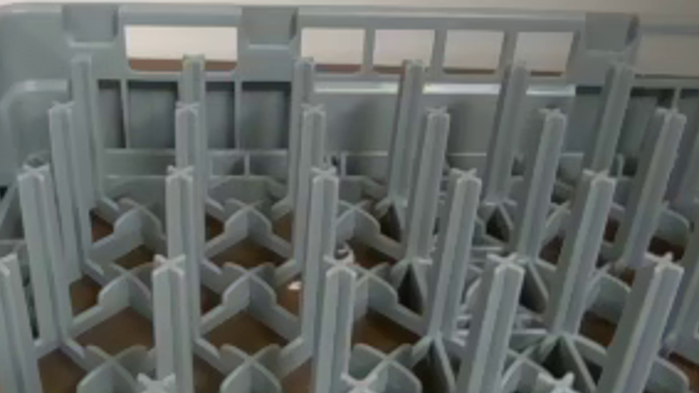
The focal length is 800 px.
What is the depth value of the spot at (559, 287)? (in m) I'd estimate 0.360 meters.
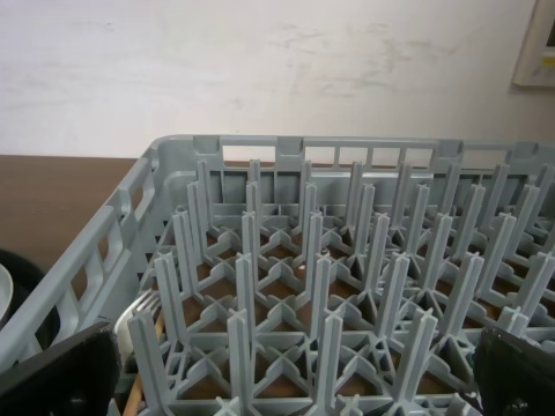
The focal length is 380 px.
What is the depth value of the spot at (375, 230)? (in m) I'd estimate 0.332 meters.
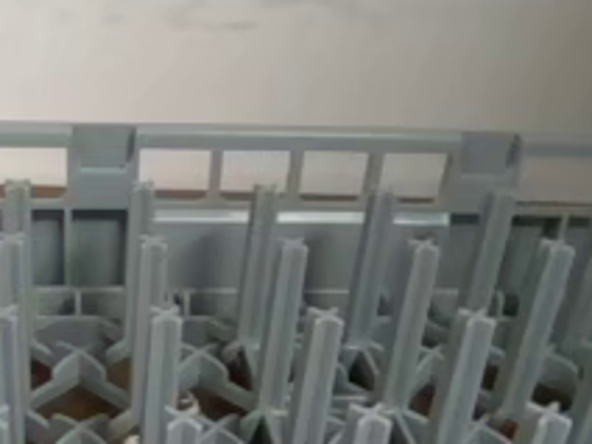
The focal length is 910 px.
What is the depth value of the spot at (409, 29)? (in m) I'd estimate 0.624 meters.
